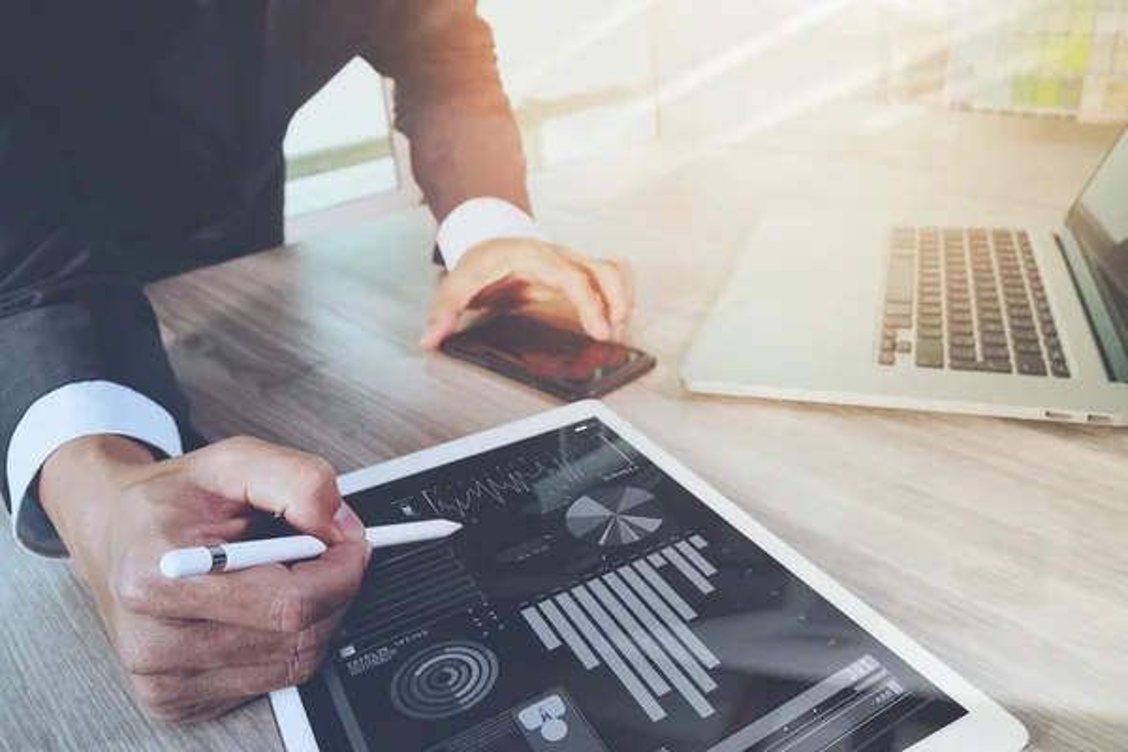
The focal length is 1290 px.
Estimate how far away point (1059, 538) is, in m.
0.665
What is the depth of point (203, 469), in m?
0.636
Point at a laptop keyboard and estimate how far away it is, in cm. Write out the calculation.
Pixel: (969, 303)
Edge pixels: (890, 269), (1063, 348)
Span in pixels = sqrt((1063 - 890)**2 + (348 - 269)**2) = 190 px
Real span ~ 12.5 cm
Depth = focal length * real span / span in pixels = 1290 * 12.5 / 190 = 84.9 cm
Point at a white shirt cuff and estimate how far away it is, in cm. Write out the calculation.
Pixel: (482, 226)
Edge pixels: (438, 237), (531, 217)
Span in pixels = sqrt((531 - 438)**2 + (237 - 217)**2) = 95 px
Real span ~ 7.8 cm
Depth = focal length * real span / span in pixels = 1290 * 7.8 / 95 = 105.9 cm
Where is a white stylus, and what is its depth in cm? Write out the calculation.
Pixel: (288, 549)
Edge pixels: (160, 564), (461, 527)
Span in pixels = sqrt((461 - 160)**2 + (564 - 527)**2) = 303 px
Real span ~ 14.0 cm
Depth = focal length * real span / span in pixels = 1290 * 14.0 / 303 = 59.6 cm
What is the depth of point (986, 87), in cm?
144.7
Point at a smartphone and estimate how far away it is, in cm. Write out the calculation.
Pixel: (549, 356)
Edge pixels: (446, 339), (653, 369)
Span in pixels = sqrt((653 - 446)**2 + (369 - 339)**2) = 209 px
Real span ~ 14.1 cm
Depth = focal length * real span / span in pixels = 1290 * 14.1 / 209 = 87.0 cm
